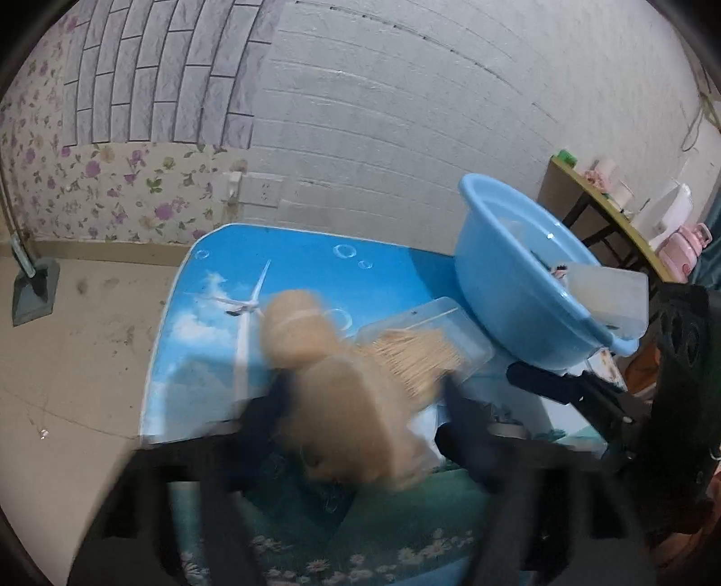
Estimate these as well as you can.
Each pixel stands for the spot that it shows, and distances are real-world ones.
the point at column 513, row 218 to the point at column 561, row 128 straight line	68.5cm
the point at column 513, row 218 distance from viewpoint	31.2cm
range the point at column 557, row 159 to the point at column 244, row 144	94.7cm
